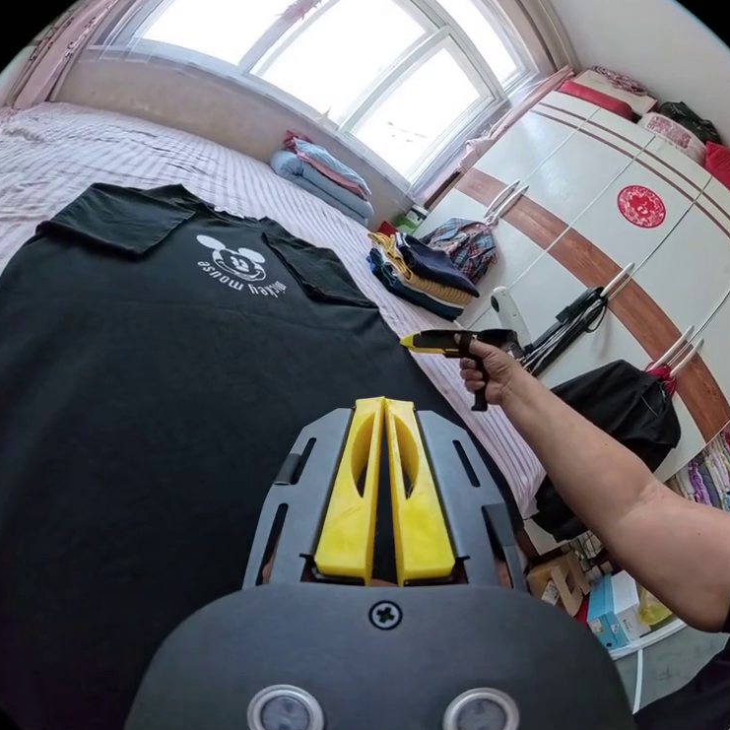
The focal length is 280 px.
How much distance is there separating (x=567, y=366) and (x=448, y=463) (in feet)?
4.64

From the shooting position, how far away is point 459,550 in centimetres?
5.7

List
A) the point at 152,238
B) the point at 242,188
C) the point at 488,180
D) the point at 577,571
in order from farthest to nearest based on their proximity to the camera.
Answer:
the point at 488,180
the point at 577,571
the point at 242,188
the point at 152,238

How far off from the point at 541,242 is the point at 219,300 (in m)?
1.63

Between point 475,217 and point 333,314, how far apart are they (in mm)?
1649

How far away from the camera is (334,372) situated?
30.0 centimetres

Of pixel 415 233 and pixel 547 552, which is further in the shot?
pixel 415 233

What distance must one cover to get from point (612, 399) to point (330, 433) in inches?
52.33

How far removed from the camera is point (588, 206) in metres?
1.09

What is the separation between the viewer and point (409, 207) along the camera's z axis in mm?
1997

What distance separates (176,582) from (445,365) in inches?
21.21

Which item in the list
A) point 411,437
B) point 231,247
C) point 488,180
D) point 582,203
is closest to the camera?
point 411,437

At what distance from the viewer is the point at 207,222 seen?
37.3cm

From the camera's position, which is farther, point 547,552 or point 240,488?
point 547,552

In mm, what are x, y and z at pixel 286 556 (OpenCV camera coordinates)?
(-20, 46, 56)

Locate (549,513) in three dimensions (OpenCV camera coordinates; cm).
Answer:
(82.2, 63.9, 94.4)

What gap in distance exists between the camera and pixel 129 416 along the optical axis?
0.428 feet

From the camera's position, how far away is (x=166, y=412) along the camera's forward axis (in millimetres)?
150

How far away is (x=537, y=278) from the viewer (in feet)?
4.20

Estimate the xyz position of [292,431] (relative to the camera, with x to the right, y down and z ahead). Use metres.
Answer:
(-0.057, 0.051, 0.206)

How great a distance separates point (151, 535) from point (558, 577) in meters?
1.58

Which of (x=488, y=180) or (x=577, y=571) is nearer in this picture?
(x=577, y=571)

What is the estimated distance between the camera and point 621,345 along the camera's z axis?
37.66 inches
